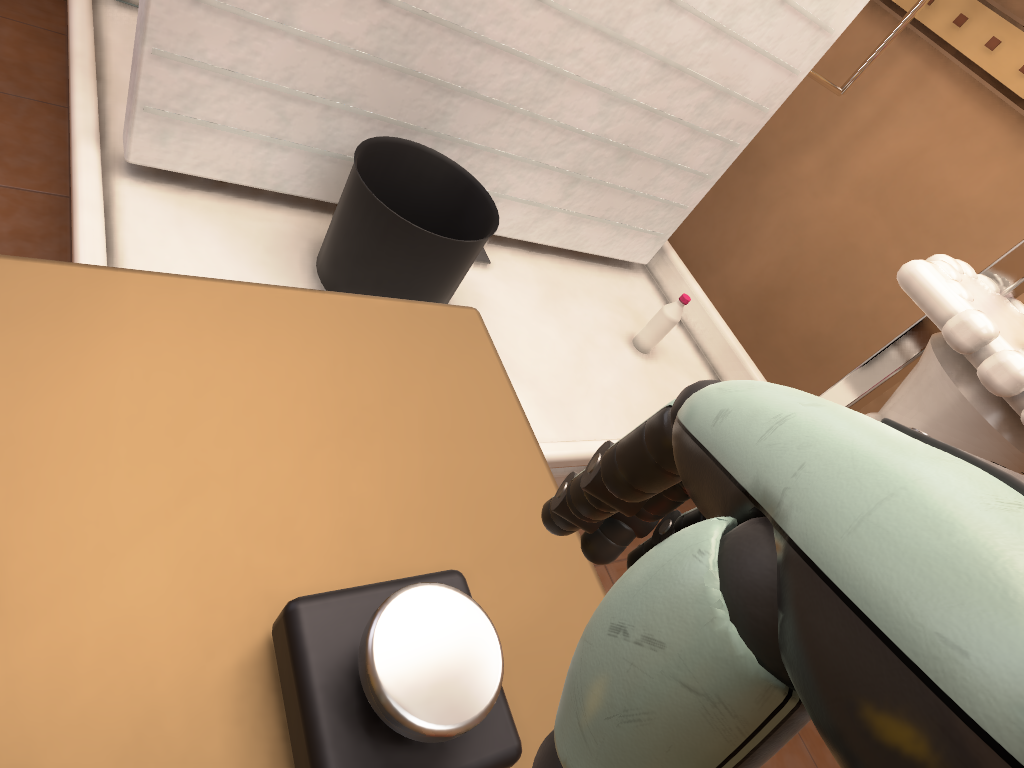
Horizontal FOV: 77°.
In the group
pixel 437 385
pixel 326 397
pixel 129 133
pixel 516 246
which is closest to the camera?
pixel 326 397

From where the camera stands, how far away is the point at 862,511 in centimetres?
7.1

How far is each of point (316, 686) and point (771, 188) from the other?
105.06 inches

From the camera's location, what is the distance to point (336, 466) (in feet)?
1.293

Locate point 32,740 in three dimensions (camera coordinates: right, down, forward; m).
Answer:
(-0.186, 0.138, 0.248)

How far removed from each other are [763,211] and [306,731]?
2.667m

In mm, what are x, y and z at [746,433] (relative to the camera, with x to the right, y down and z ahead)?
(37, 8, 101)

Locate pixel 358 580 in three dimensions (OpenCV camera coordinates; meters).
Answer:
(-0.085, 0.109, 0.355)

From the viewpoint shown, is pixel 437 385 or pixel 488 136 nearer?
pixel 437 385

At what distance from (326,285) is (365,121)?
0.379 metres

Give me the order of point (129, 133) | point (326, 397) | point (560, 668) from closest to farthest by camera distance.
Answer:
point (560, 668) → point (326, 397) → point (129, 133)

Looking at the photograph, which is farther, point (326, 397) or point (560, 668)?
point (326, 397)

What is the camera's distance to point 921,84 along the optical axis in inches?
82.98

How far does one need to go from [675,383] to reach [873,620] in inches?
76.29

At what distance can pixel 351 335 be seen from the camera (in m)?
0.472

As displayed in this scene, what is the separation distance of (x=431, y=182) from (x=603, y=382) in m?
0.690

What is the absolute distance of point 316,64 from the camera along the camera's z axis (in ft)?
4.248

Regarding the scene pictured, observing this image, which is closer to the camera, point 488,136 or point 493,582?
point 493,582

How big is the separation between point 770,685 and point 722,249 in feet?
9.275

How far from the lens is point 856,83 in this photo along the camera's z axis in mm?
2275

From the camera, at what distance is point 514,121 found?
157.9cm

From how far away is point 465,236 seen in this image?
1.544 m

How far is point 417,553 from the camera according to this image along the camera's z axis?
0.384m
